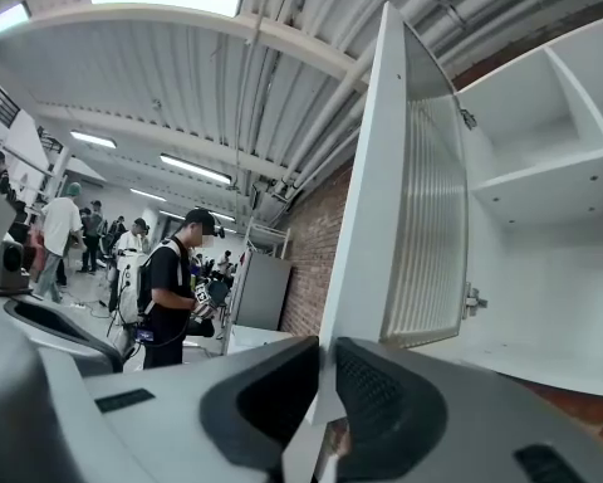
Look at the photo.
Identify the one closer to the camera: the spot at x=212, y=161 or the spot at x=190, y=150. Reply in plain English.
Going with the spot at x=190, y=150.
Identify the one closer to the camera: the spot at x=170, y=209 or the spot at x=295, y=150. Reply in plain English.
Going with the spot at x=295, y=150.
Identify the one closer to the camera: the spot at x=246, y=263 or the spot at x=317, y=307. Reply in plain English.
Going with the spot at x=317, y=307.
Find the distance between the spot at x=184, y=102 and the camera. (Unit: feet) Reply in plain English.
Somewhere near 6.1 feet.
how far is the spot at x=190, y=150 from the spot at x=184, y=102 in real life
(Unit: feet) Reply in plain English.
Around 2.9 feet, point to point.
